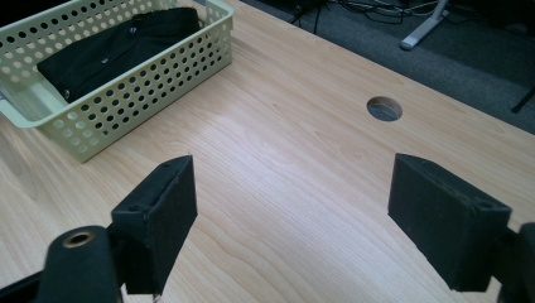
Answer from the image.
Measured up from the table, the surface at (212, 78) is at 0.0 centimetres.
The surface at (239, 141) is 0.0 centimetres above the table.
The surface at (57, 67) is 3.5 centimetres above the table.
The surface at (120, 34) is 3.7 centimetres above the table.
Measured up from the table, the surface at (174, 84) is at 2.9 centimetres.
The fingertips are 19.0 centimetres off the table.
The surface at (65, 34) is 4.9 centimetres above the table.
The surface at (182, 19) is 8.0 centimetres above the table.
